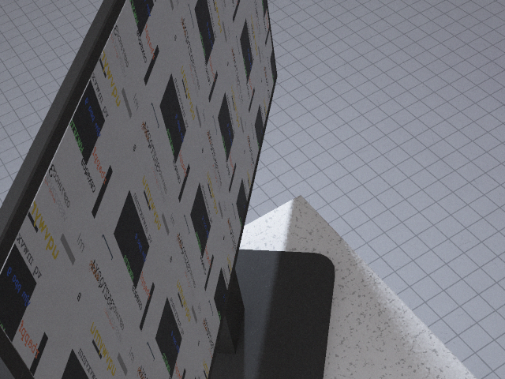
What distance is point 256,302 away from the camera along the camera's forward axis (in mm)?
850

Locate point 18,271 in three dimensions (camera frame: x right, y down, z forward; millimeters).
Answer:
(-100, 35, 340)

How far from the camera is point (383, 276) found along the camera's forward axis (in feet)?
5.614

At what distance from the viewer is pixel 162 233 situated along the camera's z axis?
530 millimetres

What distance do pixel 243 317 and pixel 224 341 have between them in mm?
51

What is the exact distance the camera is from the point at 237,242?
0.757 m

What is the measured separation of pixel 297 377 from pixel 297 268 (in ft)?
0.444

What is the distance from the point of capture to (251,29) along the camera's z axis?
785 millimetres

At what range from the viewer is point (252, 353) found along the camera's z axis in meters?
0.808

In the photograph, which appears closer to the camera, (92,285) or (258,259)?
(92,285)

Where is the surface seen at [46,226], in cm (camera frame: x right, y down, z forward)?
(-9.4, 1.7, 36.5)

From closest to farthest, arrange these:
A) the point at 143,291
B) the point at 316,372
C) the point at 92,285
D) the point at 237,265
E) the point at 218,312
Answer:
the point at 92,285 → the point at 143,291 → the point at 218,312 → the point at 316,372 → the point at 237,265

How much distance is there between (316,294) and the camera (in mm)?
847

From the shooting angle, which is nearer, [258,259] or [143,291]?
[143,291]

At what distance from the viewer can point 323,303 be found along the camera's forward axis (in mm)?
838

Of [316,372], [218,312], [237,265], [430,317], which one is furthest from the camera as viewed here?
[430,317]

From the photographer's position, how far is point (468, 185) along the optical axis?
185.8cm

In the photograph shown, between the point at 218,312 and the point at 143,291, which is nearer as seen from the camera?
the point at 143,291

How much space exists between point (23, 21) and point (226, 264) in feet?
6.876

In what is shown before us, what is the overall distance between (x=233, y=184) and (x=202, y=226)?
0.354 ft

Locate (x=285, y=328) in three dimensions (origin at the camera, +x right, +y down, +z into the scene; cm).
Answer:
(3.4, 14.4, 82.2)

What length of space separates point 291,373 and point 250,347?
5.2 centimetres

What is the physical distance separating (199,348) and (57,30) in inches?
81.64
